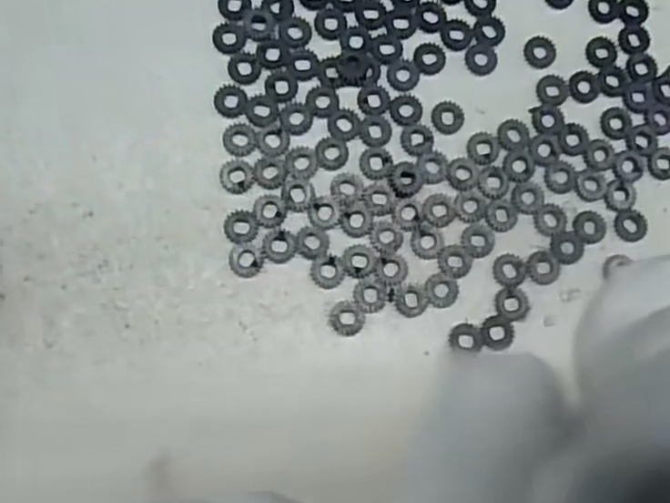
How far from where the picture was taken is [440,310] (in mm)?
222

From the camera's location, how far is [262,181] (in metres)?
0.224

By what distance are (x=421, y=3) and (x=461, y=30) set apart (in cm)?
1.6

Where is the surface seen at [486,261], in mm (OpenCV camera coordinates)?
(48, 3, 227)

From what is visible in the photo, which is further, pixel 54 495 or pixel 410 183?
pixel 410 183

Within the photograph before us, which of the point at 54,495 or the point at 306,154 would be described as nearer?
the point at 54,495

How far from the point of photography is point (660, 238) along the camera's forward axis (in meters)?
0.232

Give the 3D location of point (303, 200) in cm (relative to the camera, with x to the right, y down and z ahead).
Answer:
(-1.0, -1.6, 22.4)

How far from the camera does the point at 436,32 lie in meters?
0.235

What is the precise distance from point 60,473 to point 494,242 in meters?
0.146

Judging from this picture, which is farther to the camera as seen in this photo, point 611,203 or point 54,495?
point 611,203

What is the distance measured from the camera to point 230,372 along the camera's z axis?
0.213 metres

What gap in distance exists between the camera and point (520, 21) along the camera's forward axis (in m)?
0.238

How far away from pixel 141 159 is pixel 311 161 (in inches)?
2.08

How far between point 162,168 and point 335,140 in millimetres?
55

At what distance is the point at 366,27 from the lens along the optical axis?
233mm

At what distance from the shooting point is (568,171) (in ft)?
0.762

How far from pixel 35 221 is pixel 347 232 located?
3.73 inches

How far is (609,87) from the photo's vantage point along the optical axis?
0.781 feet

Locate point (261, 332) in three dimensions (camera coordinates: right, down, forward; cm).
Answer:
(-2.2, 2.4, 21.7)

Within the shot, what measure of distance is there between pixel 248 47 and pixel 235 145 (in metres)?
0.032
